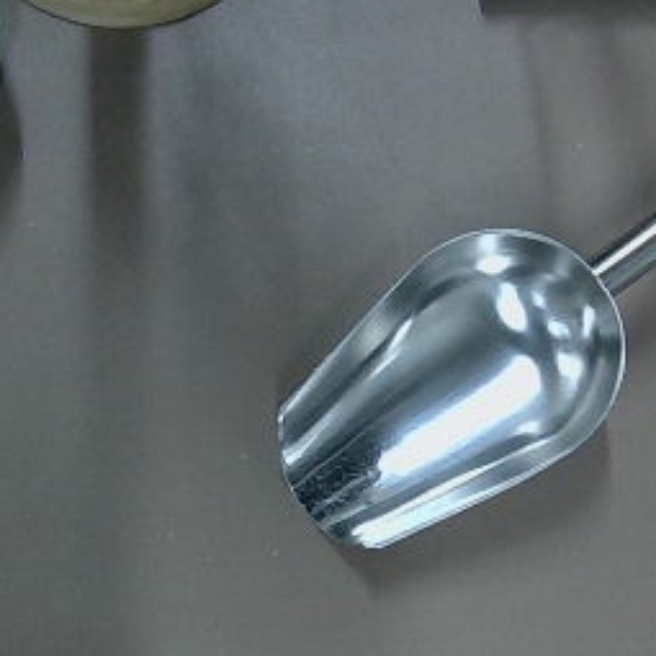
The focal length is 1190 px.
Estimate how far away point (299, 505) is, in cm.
49.2
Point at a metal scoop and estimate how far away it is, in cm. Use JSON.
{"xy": [456, 387], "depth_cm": 48.1}
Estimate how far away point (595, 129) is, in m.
0.530
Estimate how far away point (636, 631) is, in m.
0.489
